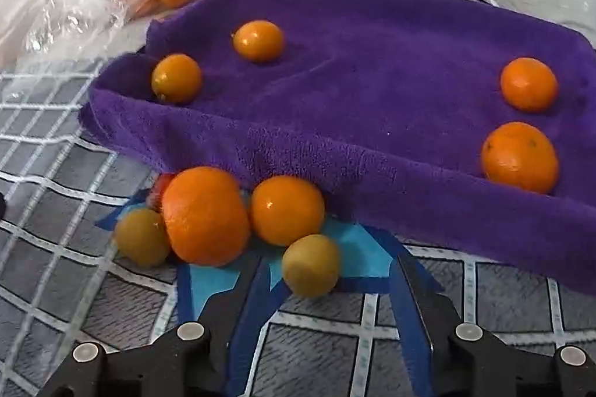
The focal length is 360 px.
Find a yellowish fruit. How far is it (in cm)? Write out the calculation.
Location: (311, 265)
Edge pixels: (311, 234), (311, 297)
Span in pixels = 297 - 234 = 63 px
Actual span: about 2.5 cm
Depth = focal length * actual span / span in pixels = 360 * 2.5 / 63 = 14.3 cm
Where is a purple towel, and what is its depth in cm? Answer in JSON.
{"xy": [382, 100], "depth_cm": 21.8}
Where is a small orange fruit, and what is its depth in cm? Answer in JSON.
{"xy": [518, 155], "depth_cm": 15.0}
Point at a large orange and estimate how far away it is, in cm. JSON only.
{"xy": [204, 213], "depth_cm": 13.2}
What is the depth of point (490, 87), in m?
0.23
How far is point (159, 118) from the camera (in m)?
0.17
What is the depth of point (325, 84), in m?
0.23
